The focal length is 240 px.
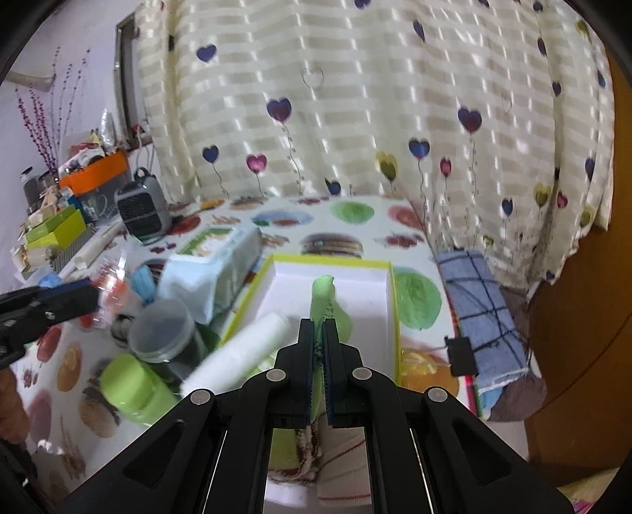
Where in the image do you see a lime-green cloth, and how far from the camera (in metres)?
[325,300], 0.132 metres

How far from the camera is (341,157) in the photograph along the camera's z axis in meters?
0.526

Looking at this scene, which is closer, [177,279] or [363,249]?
[177,279]

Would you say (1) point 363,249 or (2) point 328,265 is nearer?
(2) point 328,265

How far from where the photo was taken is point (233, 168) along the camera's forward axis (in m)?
0.551

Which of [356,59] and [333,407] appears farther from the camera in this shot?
[356,59]

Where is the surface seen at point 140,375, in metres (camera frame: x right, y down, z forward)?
(-0.137, 0.087, 0.141)

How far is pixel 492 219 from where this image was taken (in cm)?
52.1

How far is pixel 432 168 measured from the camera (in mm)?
460

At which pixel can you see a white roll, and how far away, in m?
[241,352], 0.169 m

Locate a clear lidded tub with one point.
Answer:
[161,332]

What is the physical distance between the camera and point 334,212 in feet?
1.560

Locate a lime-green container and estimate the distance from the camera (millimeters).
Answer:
(134,383), 134 millimeters

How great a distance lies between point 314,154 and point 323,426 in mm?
545

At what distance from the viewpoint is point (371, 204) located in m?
0.493

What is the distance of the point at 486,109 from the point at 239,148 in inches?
23.86

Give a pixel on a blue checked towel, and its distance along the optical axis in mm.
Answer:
(482, 308), 454 mm

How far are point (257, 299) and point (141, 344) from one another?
0.140m

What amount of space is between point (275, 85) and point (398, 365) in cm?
58.3

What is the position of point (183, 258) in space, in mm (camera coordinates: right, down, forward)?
(-151, -8, 252)

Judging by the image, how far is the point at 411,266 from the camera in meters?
0.325

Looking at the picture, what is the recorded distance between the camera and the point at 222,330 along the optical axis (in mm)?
253
